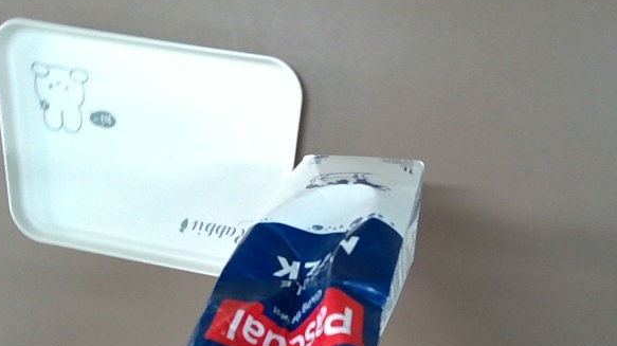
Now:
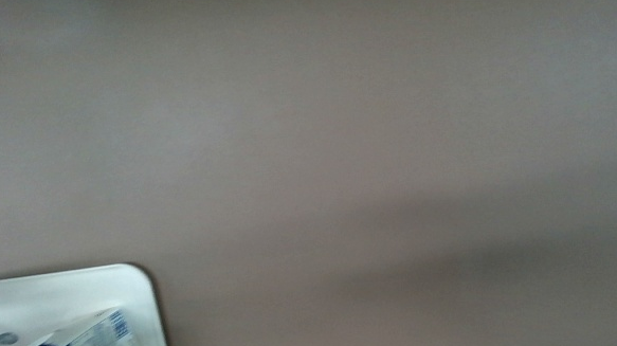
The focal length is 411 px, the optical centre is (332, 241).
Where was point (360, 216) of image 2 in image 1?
[606, 86]
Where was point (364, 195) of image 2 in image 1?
out of view
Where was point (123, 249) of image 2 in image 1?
[278, 39]
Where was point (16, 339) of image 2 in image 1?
[111, 119]
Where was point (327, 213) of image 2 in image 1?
[564, 68]
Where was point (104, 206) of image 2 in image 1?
out of view
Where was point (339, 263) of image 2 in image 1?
[548, 144]
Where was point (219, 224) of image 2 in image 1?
[415, 42]
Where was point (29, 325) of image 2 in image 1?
[130, 106]
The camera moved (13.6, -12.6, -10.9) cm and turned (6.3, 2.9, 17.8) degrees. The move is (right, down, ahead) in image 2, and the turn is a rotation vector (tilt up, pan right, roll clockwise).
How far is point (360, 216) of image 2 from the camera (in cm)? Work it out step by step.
Match in image 1: (606, 86)
Lens distortion: small
Without the rotation = (606, 86) rotated by (-6.3, -2.9, -17.8) degrees = (517, 72)
Shift in x = 517 - 360 = 157 px
Pixels from centre = 517 - 332 = 185 px
Depth = (focal length * move right - pixels from centre * move ahead) / shift = (411 * 13.6 - 185 * (-10.9)) / 157 = (5589.6 - (-2016.5)) / 157 = 7606.1 / 157 = 48.4 cm
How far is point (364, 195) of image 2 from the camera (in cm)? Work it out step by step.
Match in image 1: out of view, so can't triangulate
Estimated depth: about 47.4 cm
